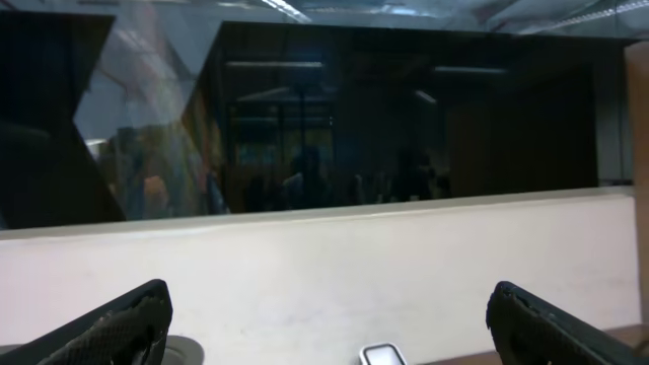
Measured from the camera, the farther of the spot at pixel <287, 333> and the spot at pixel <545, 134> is the spot at pixel <545, 134>.
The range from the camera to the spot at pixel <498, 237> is 81.4 cm.
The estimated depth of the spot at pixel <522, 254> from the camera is 82.7 cm.
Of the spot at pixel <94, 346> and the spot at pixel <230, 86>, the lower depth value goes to the spot at pixel <94, 346>.
